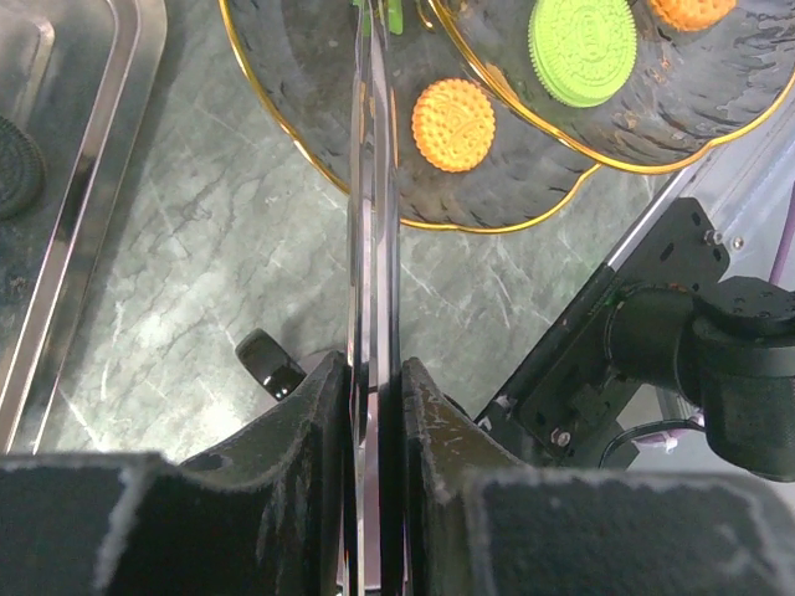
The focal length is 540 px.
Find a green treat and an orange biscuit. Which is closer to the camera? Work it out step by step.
Green treat: at (581, 30), depth ~ 18.5 cm
Orange biscuit: at (454, 123), depth ~ 28.7 cm
Depths: 18.5 < 28.7
Closer: green treat
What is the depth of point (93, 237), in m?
0.24
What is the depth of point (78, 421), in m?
0.25
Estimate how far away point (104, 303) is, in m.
0.24
